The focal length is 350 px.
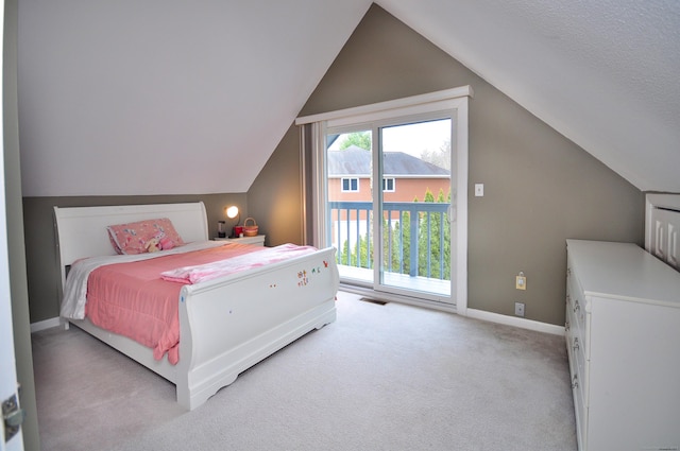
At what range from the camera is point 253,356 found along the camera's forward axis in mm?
2344

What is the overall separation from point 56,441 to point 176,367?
1.93ft

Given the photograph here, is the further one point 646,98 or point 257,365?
point 257,365

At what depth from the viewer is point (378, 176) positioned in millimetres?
3855

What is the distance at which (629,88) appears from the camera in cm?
121

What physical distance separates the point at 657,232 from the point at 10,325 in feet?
9.86

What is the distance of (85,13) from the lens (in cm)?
218

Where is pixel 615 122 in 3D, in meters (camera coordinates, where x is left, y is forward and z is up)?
(-1.29, 1.65, 0.48)

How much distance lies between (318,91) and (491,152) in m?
2.17

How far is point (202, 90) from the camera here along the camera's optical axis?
126 inches

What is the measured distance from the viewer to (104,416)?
6.31 ft

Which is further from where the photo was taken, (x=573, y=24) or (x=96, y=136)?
(x=96, y=136)

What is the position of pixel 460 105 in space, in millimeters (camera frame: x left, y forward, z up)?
(-1082, 3176, 1077)

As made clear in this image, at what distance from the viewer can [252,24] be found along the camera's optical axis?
299 cm

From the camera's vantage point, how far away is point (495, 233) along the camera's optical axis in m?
3.12

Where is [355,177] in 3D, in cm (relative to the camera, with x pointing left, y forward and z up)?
(-18, 416, 56)

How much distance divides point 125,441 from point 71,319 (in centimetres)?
188

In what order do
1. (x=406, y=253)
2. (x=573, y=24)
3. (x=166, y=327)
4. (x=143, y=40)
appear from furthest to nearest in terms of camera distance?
(x=406, y=253) → (x=143, y=40) → (x=166, y=327) → (x=573, y=24)

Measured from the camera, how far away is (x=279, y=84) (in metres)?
3.76

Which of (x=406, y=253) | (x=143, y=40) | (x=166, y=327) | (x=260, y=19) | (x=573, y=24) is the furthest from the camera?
(x=406, y=253)

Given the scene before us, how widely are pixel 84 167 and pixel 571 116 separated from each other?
379 cm

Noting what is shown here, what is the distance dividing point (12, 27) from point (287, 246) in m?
2.61

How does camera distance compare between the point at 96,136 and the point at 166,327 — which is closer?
the point at 166,327
